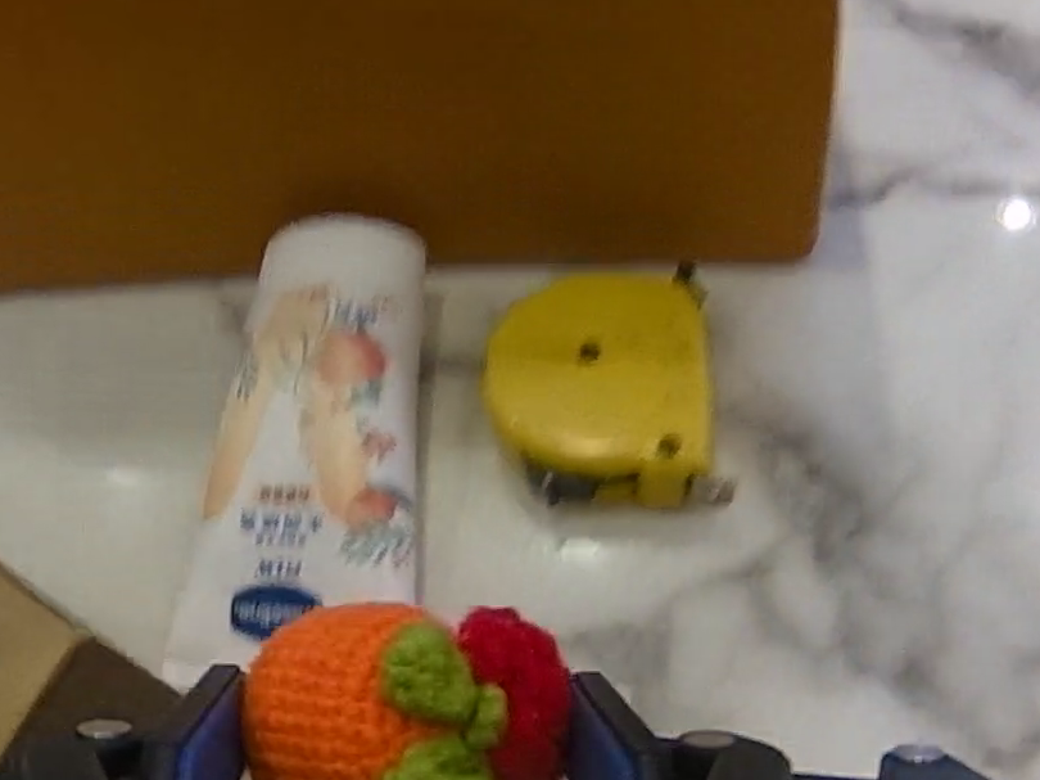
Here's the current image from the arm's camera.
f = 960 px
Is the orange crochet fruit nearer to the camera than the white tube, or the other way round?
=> orange crochet fruit
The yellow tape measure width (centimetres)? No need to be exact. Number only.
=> 5
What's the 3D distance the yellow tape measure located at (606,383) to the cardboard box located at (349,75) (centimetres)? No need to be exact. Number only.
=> 9
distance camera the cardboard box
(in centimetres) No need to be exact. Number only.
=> 20
